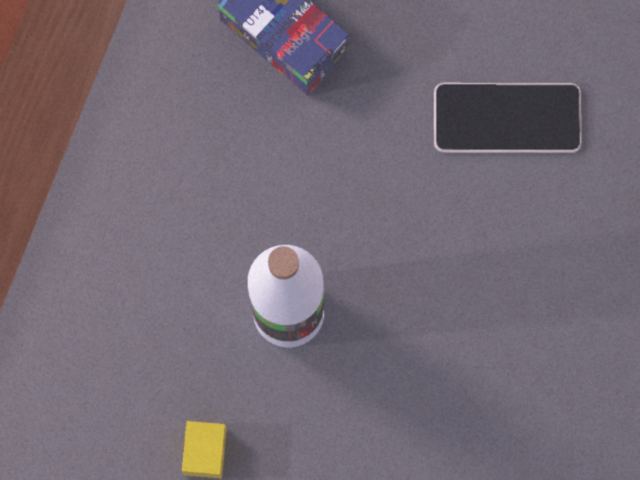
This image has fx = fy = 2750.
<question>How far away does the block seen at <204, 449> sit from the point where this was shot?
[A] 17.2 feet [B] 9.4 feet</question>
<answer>[B]</answer>
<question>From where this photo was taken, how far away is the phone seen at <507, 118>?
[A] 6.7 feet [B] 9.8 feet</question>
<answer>[B]</answer>
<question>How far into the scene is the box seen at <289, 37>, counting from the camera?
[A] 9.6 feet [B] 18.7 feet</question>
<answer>[A]</answer>
